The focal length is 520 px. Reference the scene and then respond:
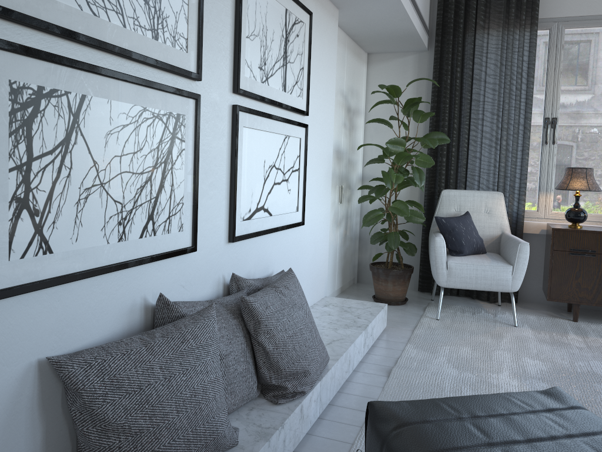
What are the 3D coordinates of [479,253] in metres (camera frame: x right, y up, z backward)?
(1.20, -0.33, -3.51)

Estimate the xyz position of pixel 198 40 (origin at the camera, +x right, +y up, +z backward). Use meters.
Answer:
(-0.33, 0.53, -1.69)

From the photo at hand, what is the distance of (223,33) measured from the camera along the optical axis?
187cm

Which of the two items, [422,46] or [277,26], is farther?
[422,46]

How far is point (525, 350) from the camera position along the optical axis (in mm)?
2786

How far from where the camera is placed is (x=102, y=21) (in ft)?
4.21

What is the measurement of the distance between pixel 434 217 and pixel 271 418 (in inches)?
87.6

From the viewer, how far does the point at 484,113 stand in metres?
3.83

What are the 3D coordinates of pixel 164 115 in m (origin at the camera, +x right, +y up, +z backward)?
(-0.41, 0.26, -1.54)

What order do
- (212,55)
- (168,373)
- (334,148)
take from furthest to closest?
1. (334,148)
2. (212,55)
3. (168,373)

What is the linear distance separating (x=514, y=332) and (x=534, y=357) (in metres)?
0.43

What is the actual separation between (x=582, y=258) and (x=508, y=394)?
2.35 meters

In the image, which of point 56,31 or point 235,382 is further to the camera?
point 235,382

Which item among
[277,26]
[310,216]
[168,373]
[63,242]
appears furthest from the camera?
[310,216]

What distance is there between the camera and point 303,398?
176 cm

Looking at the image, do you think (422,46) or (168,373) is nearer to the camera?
(168,373)

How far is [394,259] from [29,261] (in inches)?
135

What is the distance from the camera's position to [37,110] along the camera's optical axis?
3.68ft

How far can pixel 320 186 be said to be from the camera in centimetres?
299

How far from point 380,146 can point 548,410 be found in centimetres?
240

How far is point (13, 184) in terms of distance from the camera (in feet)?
3.53

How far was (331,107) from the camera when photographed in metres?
3.12

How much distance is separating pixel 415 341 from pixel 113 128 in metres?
2.11
